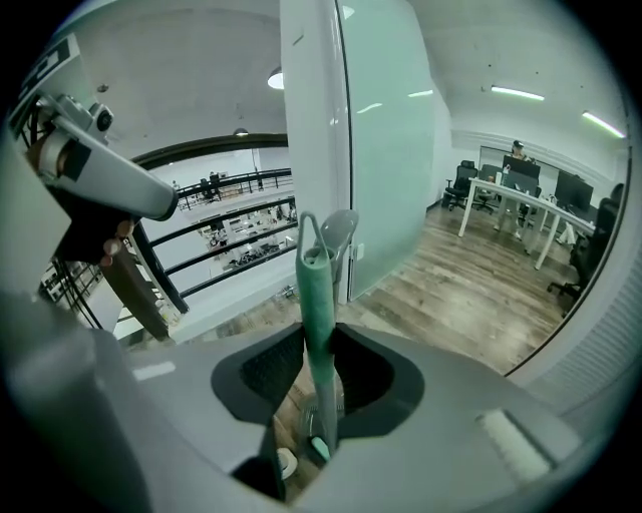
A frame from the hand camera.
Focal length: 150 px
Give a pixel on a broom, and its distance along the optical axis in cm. This image doesn't seem to have a broom in it.
